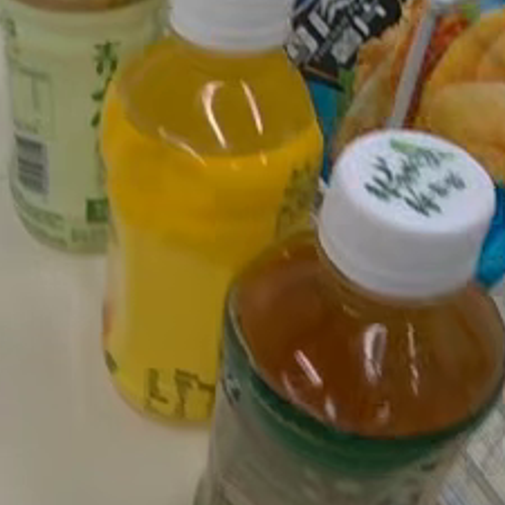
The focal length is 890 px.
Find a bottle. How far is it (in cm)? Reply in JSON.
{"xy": [362, 369], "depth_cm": 17.3}
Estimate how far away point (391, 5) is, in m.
0.316
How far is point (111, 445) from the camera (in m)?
0.295
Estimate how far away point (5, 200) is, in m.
0.369
